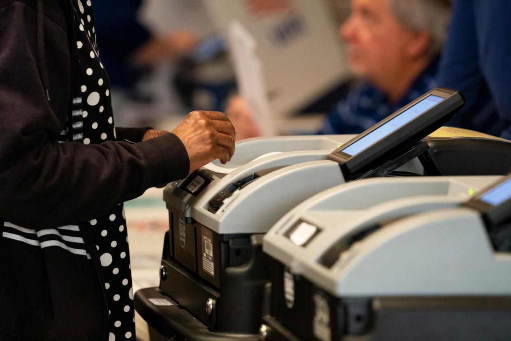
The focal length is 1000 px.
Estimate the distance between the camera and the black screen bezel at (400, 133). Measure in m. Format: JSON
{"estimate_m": 1.64}

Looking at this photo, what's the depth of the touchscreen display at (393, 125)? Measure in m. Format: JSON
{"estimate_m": 1.68}

